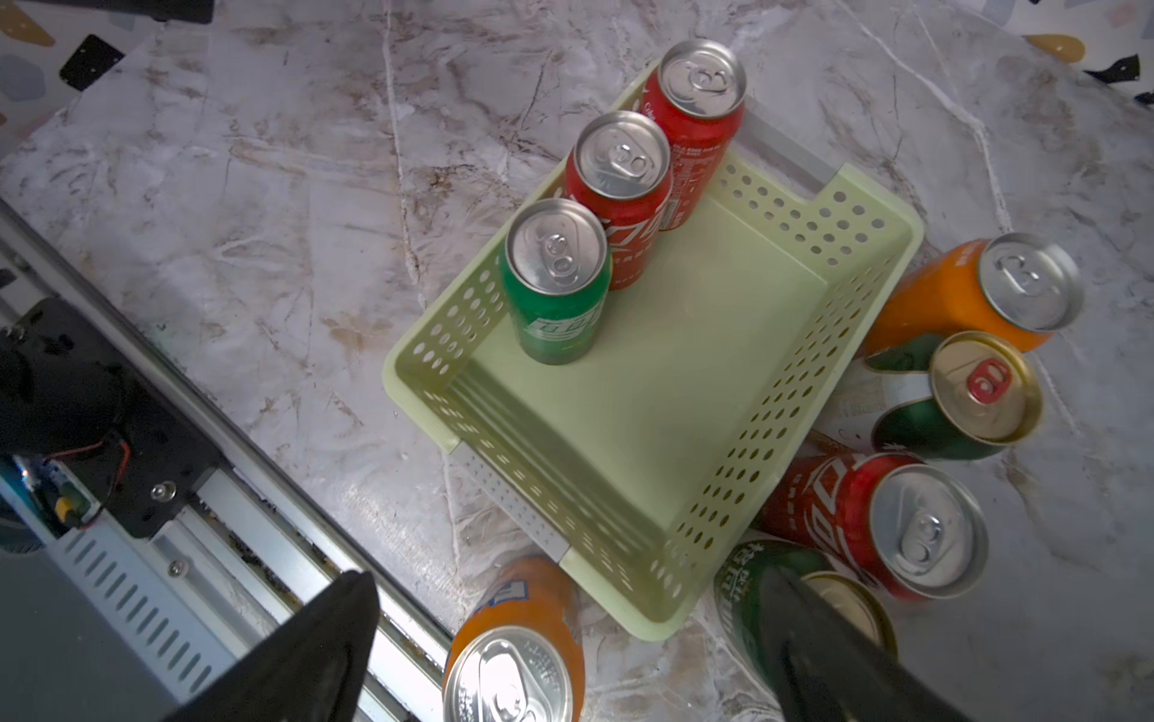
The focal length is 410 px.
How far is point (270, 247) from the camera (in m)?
0.346
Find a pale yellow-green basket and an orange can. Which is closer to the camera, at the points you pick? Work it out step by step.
Pale yellow-green basket: at (631, 449), depth ~ 30.4 cm
Orange can: at (514, 670), depth ~ 17.2 cm
Compare the depths: 17.2 < 30.4
Closer to the camera: orange can
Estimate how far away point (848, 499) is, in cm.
20.0
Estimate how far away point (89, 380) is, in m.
0.288
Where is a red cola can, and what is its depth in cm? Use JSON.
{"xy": [879, 509], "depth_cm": 19.1}
